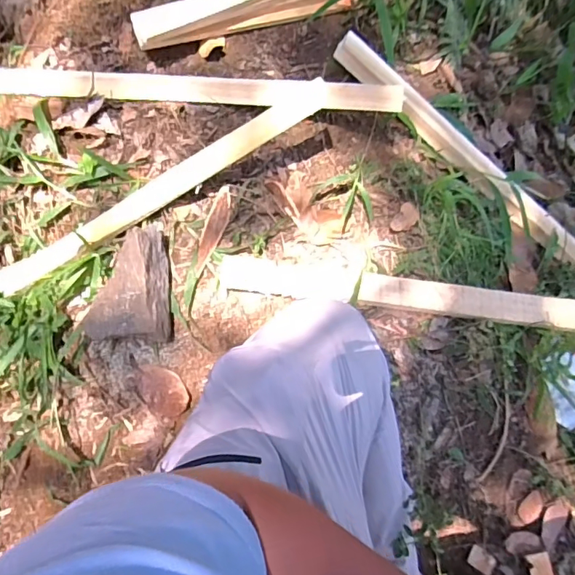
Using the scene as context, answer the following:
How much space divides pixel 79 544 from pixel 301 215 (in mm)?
658

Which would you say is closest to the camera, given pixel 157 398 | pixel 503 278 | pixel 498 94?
pixel 157 398

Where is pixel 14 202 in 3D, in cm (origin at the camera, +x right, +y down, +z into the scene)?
(-45.9, -14.2, 81.4)

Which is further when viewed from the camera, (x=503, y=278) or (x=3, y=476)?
(x=503, y=278)

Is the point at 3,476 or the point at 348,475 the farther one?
the point at 3,476

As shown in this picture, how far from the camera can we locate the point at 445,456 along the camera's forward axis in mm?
854

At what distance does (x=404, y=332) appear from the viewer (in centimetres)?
81.3

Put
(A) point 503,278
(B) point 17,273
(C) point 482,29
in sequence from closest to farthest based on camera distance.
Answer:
(B) point 17,273
(A) point 503,278
(C) point 482,29

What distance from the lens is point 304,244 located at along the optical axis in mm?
809

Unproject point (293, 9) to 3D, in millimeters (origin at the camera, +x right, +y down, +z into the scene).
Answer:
(11, -498, 868)

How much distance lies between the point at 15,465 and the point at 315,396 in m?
0.51

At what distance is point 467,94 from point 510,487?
2.500ft

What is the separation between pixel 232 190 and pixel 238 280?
150 mm

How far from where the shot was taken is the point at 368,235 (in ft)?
2.72

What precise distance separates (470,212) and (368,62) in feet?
1.04

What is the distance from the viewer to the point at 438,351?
0.84 m

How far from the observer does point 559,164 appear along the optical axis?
111.8 centimetres

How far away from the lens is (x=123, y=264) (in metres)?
0.70

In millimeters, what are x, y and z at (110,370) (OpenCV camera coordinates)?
(-280, 132, 767)

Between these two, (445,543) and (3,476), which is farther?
(445,543)

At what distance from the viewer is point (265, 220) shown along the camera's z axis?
0.80m

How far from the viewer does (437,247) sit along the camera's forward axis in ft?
2.75

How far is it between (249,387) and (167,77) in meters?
0.55
